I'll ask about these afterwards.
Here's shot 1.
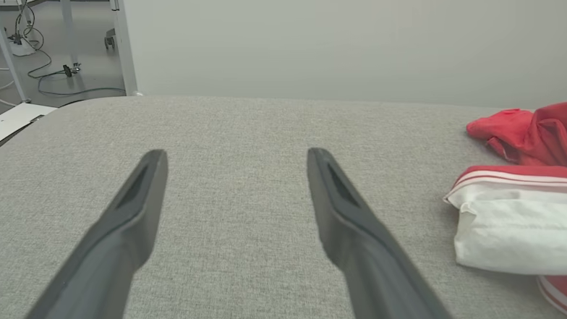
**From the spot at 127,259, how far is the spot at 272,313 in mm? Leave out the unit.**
169

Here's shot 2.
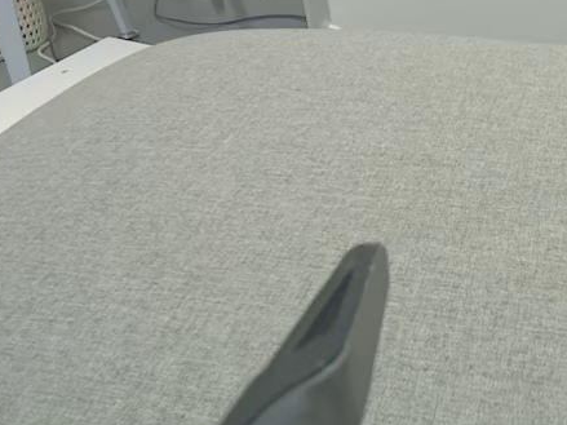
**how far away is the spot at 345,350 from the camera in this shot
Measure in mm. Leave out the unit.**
81

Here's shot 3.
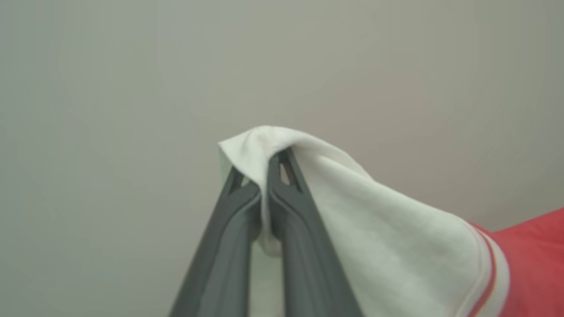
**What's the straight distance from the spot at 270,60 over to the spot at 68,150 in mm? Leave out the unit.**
251

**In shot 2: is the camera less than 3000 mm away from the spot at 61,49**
yep

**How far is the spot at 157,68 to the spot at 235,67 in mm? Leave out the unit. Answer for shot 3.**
89

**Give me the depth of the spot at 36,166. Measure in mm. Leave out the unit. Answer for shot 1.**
323

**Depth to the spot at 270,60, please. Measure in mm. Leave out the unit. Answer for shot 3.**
374

